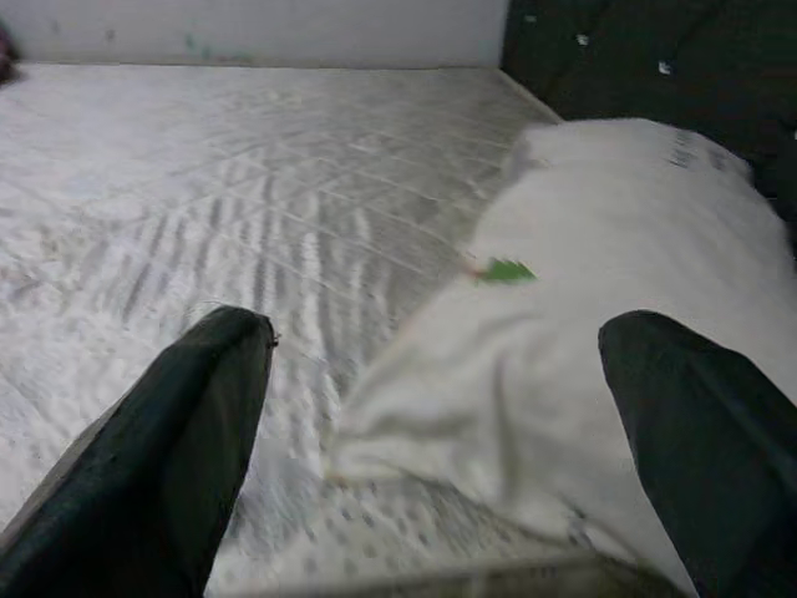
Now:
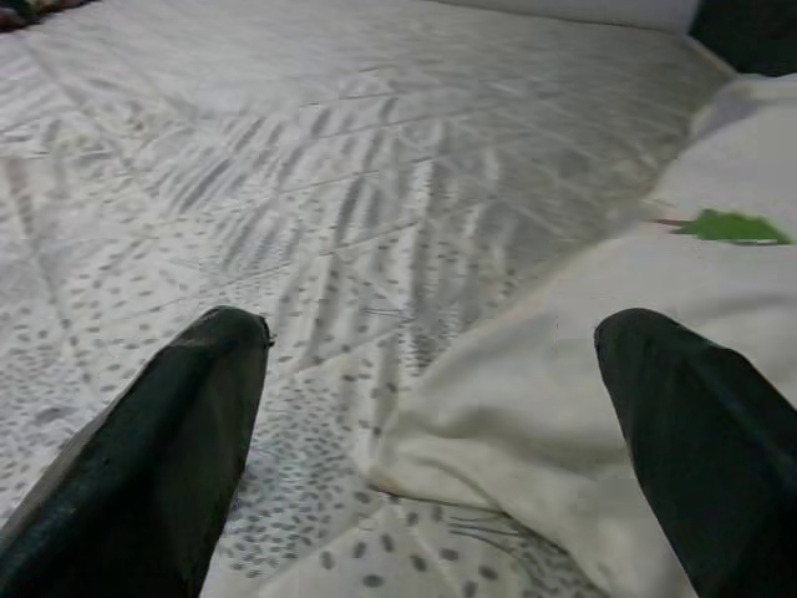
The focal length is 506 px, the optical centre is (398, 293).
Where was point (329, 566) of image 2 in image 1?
[313, 540]
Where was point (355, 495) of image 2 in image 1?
[319, 494]
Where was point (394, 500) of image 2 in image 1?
[344, 489]
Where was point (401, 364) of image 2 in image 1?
[329, 399]
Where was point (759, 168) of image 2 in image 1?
[523, 224]
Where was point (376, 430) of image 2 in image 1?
[322, 448]
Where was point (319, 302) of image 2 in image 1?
hidden
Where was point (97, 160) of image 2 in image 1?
[30, 289]
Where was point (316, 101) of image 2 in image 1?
[206, 192]
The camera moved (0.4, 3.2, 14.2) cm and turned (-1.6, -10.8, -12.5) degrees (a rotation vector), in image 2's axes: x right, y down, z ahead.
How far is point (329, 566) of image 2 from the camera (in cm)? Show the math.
In image 1: (313, 540)
Lens distortion: small
With the camera's turn undone = (313, 540) rotated by (1.6, 10.8, 12.5) degrees = (361, 504)
Parallax in y = 504 − 566 = -62 px
Pixels from centre = 504 − 293 = 211 px
Depth = (focal length × move down − pixels from centre × move ahead) ÷ parallax = (506 × 3.2 − 211 × 14.2) ÷ (-62) = (1619.2 − 2996.2) ÷ (-62) = -1377 ÷ (-62) = 22.2 cm
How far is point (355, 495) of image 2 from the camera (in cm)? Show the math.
In image 1: (319, 494)
Lens distortion: small
With the camera's turn undone = (319, 494) rotated by (1.6, 10.8, 12.5) degrees = (376, 463)
Parallax in y = 463 − 495 = -32 px
Pixels from centre = 463 − 293 = 170 px
Depth = (focal length × move down − pixels from centre × move ahead) ÷ parallax = (506 × 3.2 − 170 × 14.2) ÷ (-32) = (1619.2 − 2414) ÷ (-32) = -794.8 ÷ (-32) = 24.8 cm
